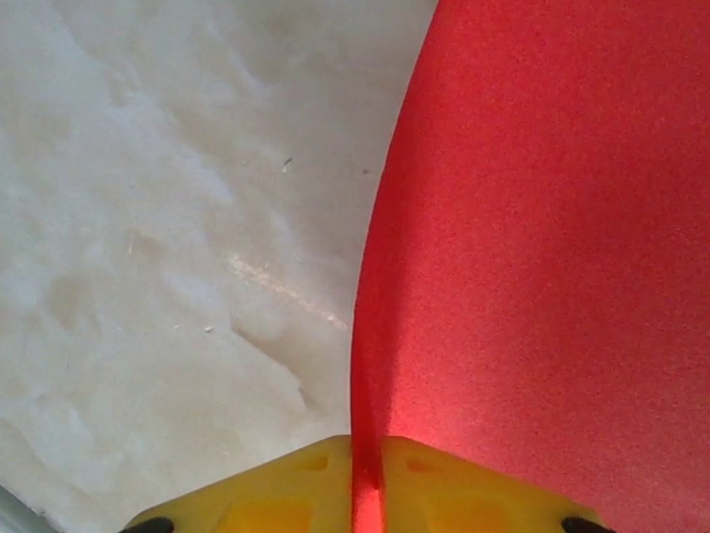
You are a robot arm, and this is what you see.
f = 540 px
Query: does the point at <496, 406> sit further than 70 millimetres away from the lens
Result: Yes
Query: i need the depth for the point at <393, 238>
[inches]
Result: 4.1 inches
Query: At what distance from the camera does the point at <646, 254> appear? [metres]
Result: 0.090 metres
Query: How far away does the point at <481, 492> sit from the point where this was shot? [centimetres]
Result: 7.0 centimetres
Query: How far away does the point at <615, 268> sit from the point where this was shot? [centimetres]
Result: 9.1 centimetres
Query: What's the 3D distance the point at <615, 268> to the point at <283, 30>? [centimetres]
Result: 7.6 centimetres
